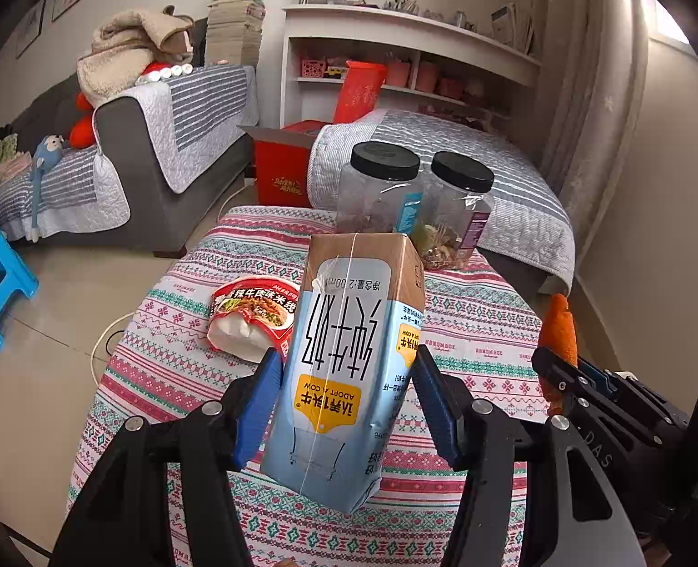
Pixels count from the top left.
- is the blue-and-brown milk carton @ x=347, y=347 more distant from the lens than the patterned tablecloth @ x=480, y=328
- no
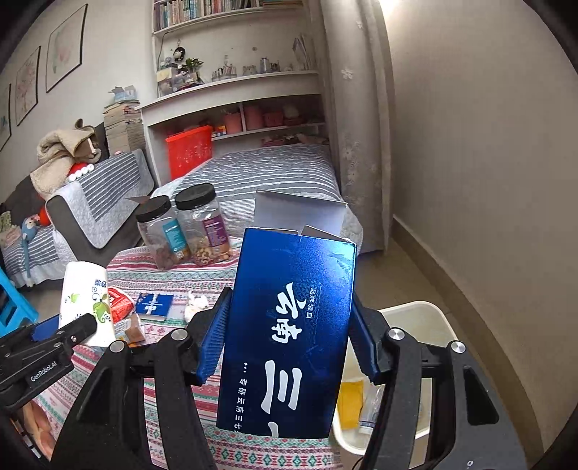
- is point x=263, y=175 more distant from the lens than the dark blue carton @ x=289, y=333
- yes
